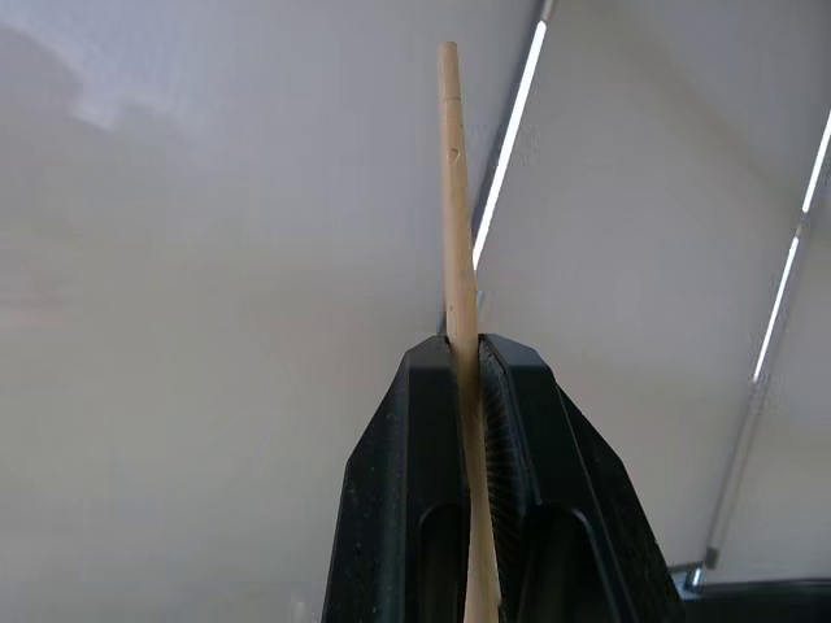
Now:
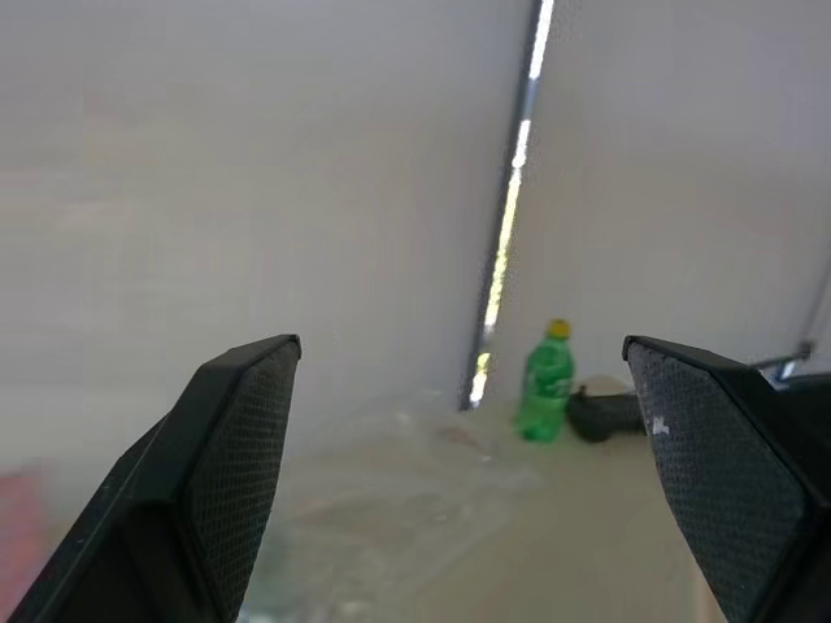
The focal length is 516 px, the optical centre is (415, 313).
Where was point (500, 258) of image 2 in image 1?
hidden
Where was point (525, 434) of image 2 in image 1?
out of view
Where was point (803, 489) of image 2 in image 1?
on the gripper
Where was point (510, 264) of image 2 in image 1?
hidden
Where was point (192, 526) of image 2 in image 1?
on the gripper
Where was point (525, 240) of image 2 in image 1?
hidden
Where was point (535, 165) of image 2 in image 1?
hidden
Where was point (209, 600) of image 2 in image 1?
on the gripper
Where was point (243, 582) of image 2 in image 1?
on the gripper
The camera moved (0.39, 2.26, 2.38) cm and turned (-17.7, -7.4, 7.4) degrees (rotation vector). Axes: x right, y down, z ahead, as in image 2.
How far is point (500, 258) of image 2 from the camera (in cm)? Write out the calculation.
Same point in image 1: hidden, so can't triangulate
Depth by eye ≈ 82.8 cm
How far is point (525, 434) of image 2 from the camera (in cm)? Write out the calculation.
Same point in image 1: out of view, so can't triangulate
Depth by eye ≈ 72.8 cm
